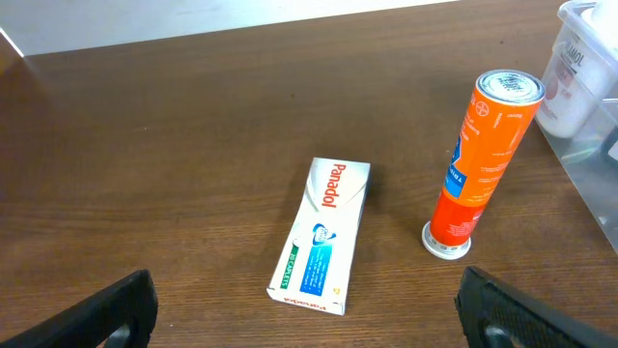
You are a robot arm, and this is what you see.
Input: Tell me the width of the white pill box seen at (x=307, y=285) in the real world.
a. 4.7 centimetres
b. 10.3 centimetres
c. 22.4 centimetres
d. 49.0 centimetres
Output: a. 4.7 centimetres
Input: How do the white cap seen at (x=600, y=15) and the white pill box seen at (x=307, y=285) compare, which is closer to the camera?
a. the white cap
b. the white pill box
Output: b. the white pill box
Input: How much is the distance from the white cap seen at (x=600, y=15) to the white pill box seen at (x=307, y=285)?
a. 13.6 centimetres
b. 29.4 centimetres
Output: b. 29.4 centimetres
